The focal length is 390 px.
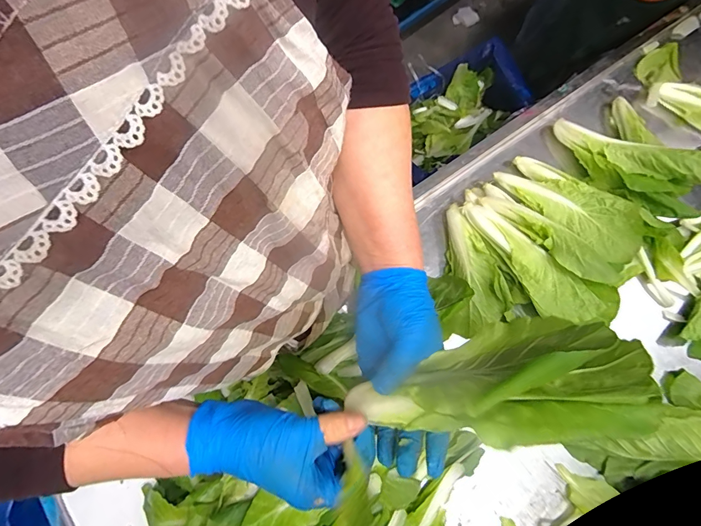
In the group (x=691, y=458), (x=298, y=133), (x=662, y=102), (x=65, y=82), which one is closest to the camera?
(x=65, y=82)

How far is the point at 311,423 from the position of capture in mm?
306

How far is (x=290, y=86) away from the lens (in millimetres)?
190

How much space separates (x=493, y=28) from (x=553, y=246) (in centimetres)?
162.5

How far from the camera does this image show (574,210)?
1.711ft

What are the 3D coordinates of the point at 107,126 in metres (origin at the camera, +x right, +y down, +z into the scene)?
(-0.093, -0.052, 0.149)

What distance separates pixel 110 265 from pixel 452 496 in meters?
0.490

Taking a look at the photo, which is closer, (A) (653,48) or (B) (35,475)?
(B) (35,475)

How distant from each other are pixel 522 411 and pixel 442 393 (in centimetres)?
5.4

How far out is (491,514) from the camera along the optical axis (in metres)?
0.487

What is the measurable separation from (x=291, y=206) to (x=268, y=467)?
0.201 metres

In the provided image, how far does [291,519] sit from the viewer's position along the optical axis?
396 mm

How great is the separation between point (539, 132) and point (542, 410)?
0.505 metres

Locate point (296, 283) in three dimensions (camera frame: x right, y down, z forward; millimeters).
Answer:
(-41, 15, 292)

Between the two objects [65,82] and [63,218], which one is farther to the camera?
[63,218]

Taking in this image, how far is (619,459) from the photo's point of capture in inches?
18.73

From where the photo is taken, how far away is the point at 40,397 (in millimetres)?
180

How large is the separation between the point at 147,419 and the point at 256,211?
7.93 inches

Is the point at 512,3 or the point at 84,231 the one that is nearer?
the point at 84,231

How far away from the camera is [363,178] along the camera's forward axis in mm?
334

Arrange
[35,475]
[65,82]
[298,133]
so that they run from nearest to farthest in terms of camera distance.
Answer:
[65,82], [298,133], [35,475]

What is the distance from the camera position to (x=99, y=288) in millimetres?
180

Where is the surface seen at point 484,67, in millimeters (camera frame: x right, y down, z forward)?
(318, -460, 919)
